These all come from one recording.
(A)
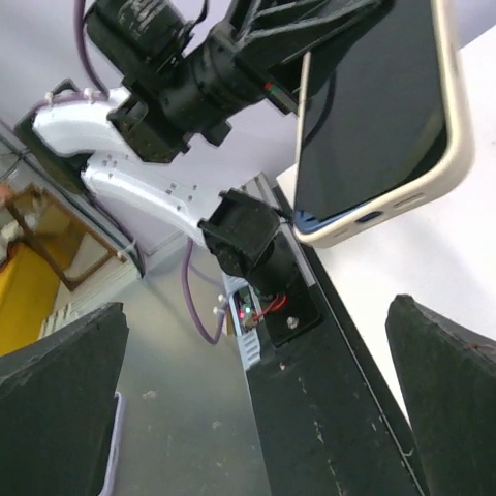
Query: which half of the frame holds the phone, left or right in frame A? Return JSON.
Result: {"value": "right"}
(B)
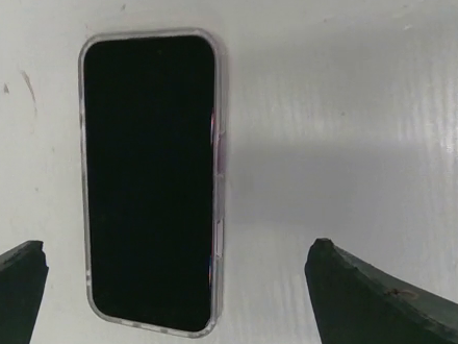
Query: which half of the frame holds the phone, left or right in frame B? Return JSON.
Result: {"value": "left"}
